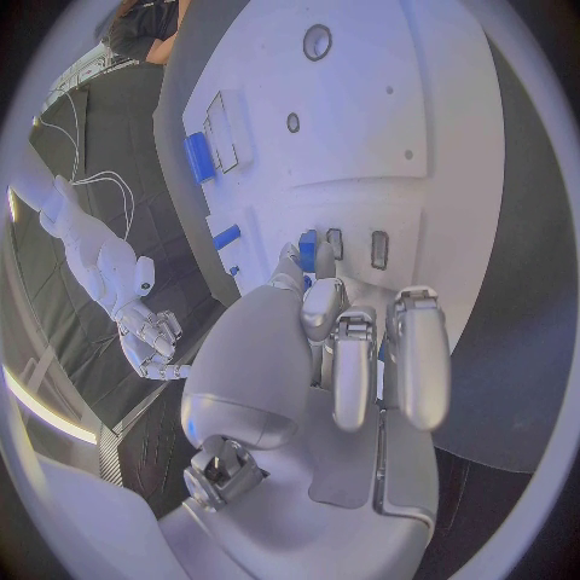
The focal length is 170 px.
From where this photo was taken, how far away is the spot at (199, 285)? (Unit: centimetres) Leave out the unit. 113.3
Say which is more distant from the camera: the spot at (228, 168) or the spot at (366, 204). spot at (228, 168)
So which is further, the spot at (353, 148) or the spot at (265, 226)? spot at (265, 226)
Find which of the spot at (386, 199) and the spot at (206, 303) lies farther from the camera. spot at (206, 303)
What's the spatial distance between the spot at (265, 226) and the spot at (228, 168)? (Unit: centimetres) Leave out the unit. 6.9
